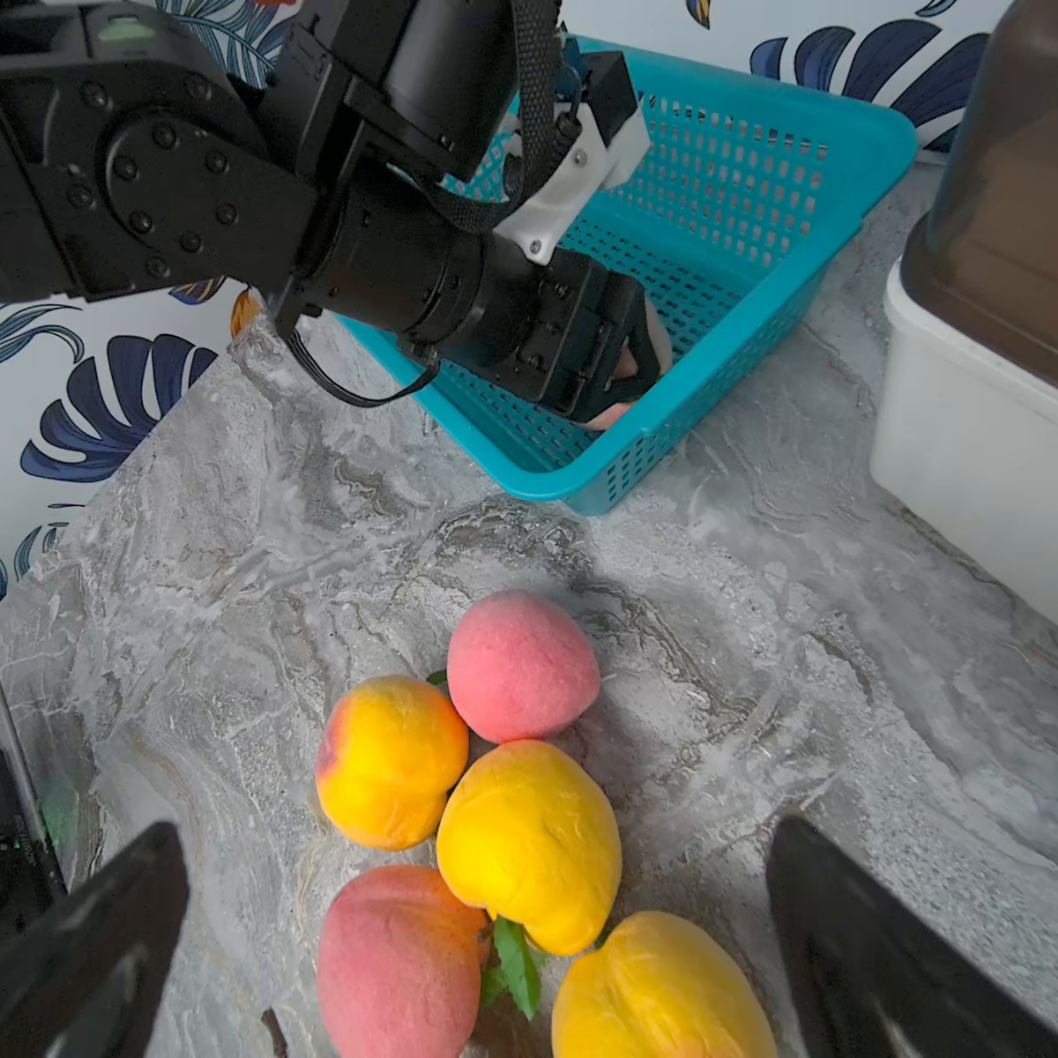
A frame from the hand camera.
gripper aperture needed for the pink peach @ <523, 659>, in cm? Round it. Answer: Looks like 7 centimetres.
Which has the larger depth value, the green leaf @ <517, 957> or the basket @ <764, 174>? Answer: The basket is further.
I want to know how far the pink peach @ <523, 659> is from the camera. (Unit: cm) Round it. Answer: It's 28 centimetres away.
